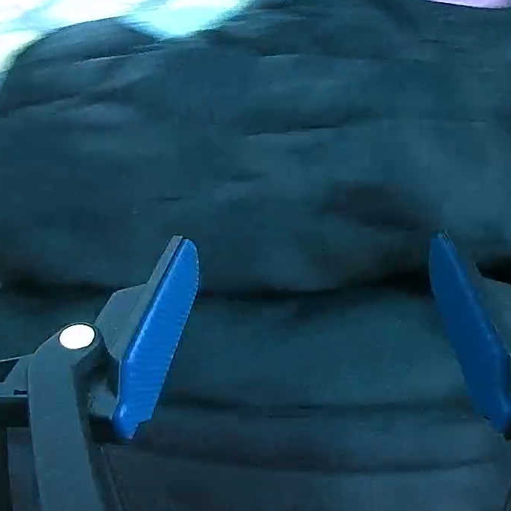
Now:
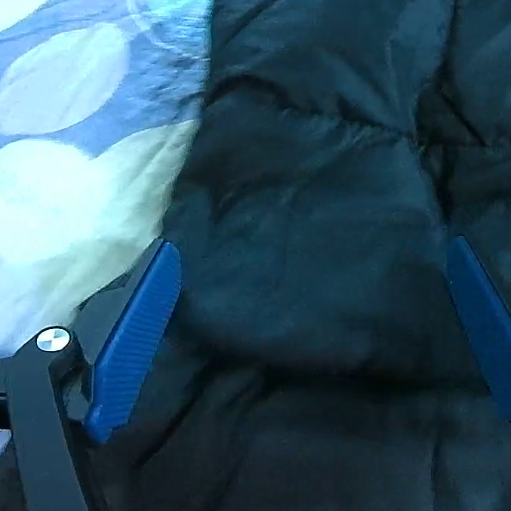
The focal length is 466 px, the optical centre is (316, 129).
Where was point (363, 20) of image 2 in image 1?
[214, 54]
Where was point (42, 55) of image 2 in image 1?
hidden
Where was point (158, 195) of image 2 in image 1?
hidden
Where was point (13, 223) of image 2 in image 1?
hidden
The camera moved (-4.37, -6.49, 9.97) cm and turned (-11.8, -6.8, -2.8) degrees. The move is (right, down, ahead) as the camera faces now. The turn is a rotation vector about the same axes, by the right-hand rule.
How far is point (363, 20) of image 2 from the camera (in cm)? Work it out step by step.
In image 1: (214, 54)
Lens distortion: small
Corrected for the turn = (214, 54) rotated by (11.8, 6.8, 2.8) degrees = (273, -51)
Parallax in x = 273 - 363 = -90 px
Pixels from centre = 273 - 316 = -43 px
Depth = (focal length * move right - pixels from centre * move ahead) / parallax = (466 * (-4.37) - (-43) * 9.97) / (-90) = (-2036.42 - (-428.71)) / (-90) = -1607.71 / (-90) = 17.9 cm
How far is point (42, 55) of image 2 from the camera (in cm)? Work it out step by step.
In image 1: hidden, so can't triangulate
Depth ≈ 22.0 cm
